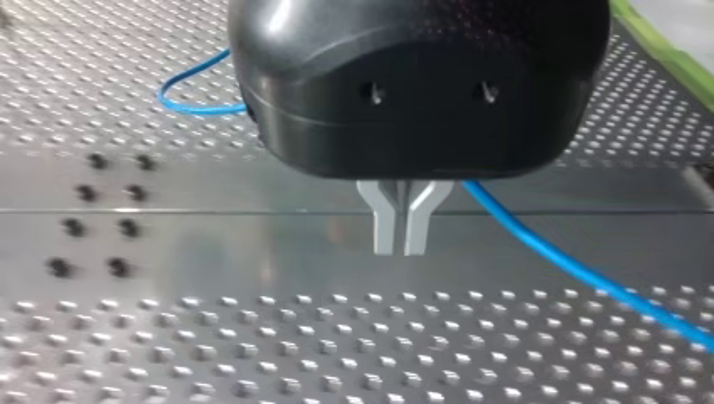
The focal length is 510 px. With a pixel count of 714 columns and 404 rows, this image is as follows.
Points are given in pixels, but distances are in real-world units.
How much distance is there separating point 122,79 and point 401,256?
275mm

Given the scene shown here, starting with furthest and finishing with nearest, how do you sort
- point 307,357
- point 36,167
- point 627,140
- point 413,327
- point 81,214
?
point 627,140, point 36,167, point 81,214, point 413,327, point 307,357

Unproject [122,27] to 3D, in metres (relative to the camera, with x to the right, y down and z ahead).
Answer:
(-0.222, -0.176, 0.474)

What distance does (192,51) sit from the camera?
1.505ft

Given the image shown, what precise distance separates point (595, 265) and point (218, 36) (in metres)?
0.383

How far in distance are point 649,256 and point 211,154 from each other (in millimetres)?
305

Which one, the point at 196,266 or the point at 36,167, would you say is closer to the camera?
the point at 196,266

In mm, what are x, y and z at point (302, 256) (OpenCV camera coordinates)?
(-36, 23, 304)

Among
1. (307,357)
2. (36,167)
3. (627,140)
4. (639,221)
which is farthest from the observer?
(627,140)

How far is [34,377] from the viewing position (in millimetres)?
235

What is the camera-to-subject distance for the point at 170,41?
1.533 ft

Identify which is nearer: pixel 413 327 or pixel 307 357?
pixel 307 357

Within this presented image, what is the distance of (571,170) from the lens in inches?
15.66

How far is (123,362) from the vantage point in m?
0.245

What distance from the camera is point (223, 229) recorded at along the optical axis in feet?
1.024

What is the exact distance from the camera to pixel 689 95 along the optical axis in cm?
51.3

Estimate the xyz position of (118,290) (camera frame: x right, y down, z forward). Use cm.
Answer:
(-13.0, 3.9, 27.4)

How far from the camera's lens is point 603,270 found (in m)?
0.325

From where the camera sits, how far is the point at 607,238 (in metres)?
0.347

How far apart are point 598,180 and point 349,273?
21.8 centimetres

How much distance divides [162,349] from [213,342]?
2.4 cm

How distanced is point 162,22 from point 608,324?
45.8 cm

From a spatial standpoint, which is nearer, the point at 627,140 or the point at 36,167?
the point at 36,167
